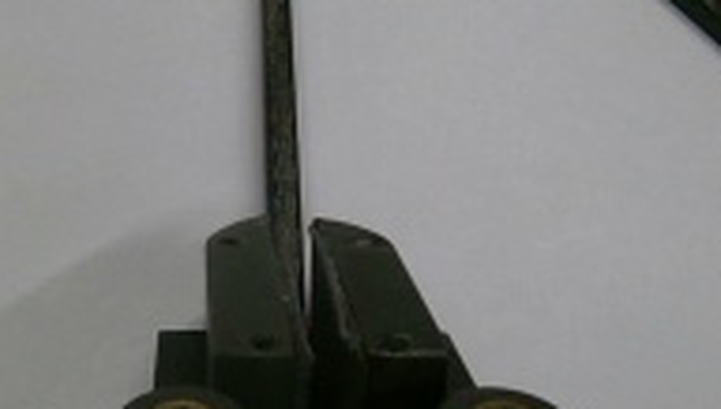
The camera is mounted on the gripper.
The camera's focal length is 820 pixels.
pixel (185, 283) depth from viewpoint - 11.0 cm
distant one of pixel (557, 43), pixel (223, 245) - Pixel (557, 43)
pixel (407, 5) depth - 14.4 cm
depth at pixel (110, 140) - 11.6 cm
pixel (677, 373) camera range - 12.9 cm
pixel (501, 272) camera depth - 12.7 cm
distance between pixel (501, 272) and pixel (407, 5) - 4.9 cm
